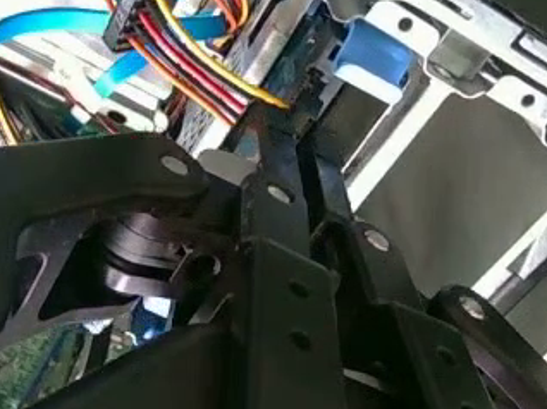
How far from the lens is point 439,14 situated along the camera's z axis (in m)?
0.140

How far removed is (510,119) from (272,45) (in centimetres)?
10.8

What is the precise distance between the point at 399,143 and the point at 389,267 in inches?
2.24

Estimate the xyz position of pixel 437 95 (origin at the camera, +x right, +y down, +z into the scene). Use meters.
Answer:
(0.039, -0.026, 0.165)

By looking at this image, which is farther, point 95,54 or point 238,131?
point 95,54

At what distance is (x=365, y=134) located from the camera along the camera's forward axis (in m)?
0.172

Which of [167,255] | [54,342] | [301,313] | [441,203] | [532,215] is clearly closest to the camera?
[301,313]

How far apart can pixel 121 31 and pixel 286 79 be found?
4.1 cm

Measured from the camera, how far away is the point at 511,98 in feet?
0.531

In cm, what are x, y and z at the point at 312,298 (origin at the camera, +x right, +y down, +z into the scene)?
(0.5, 1.2, 9.2)

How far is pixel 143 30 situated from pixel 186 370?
3.87 inches

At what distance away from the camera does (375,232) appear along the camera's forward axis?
5.25 inches

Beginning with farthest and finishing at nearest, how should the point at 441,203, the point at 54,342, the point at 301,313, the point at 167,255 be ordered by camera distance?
the point at 54,342
the point at 441,203
the point at 167,255
the point at 301,313

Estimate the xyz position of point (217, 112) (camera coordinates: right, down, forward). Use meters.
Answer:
(-0.014, -0.023, 0.168)

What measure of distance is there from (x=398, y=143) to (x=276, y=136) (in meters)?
0.038

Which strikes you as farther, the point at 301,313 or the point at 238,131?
the point at 238,131

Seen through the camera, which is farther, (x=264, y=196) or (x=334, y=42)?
(x=334, y=42)

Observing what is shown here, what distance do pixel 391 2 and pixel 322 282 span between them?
7.6 cm

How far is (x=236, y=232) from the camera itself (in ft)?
0.377

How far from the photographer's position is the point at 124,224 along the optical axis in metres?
0.104

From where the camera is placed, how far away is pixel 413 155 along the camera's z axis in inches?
11.63

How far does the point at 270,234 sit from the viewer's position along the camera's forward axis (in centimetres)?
11.1

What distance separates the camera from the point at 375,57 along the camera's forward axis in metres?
0.156
